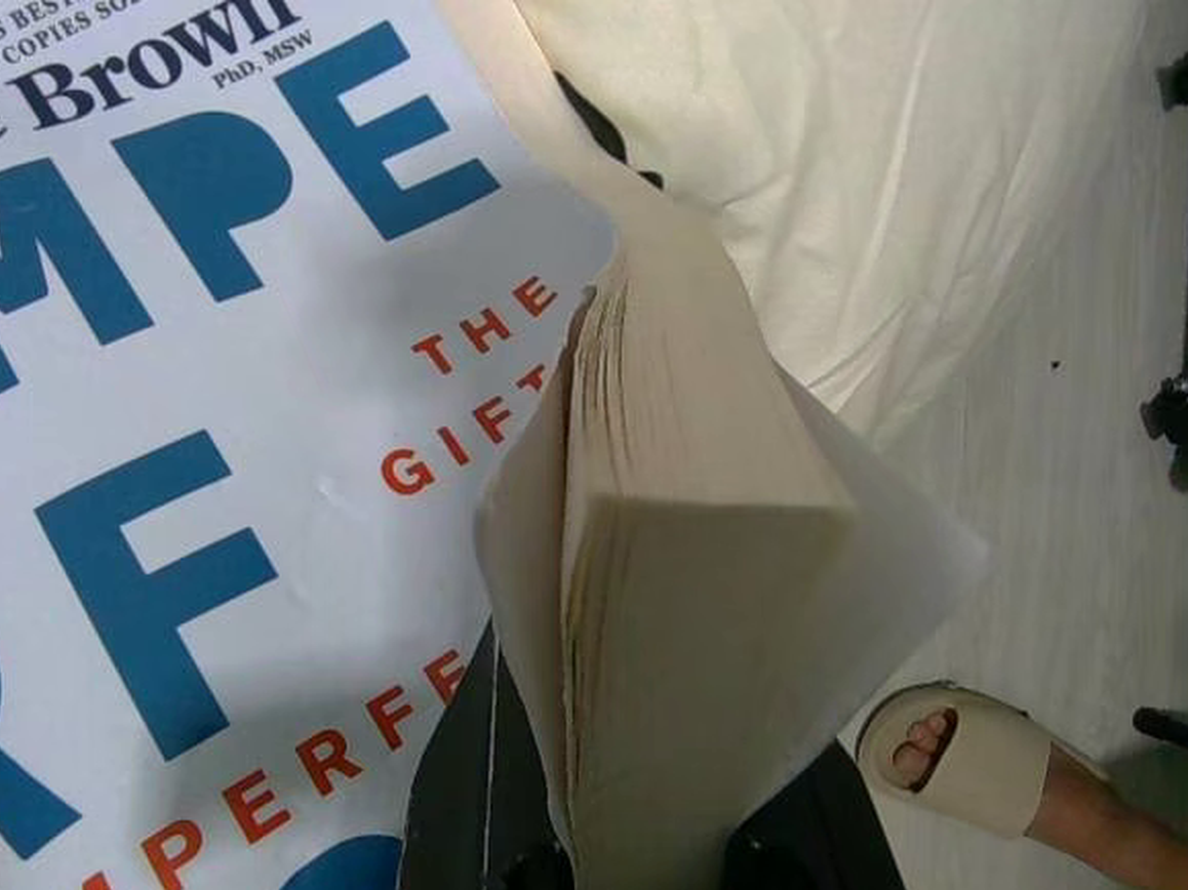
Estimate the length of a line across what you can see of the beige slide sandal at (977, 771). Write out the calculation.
Actual span ~ 10.4 cm
Edge pixels: (961, 819), (1002, 703)
Span in pixels = sqrt((1002 - 961)**2 + (819 - 703)**2) = 123 px
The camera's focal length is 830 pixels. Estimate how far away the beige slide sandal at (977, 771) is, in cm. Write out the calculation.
Depth = focal length * actual span / span in pixels = 830 * 10.4 / 123 = 70.2 cm
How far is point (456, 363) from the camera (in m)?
0.132
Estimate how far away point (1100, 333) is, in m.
0.826
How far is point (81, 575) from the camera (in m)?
0.114
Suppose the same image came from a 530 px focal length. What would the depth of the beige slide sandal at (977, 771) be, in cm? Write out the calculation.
Depth = focal length * actual span / span in pixels = 530 * 10.4 / 123 = 44.8 cm
